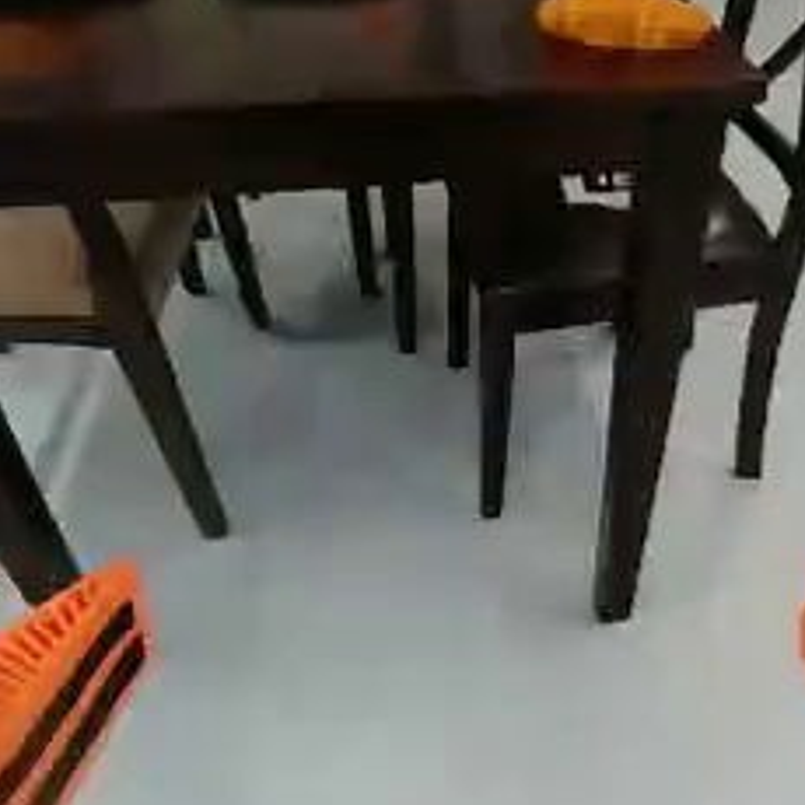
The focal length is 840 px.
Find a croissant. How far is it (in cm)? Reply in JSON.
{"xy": [621, 12], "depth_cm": 65.7}
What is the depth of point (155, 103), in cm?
60.3
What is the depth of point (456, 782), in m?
0.925
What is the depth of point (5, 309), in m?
0.916
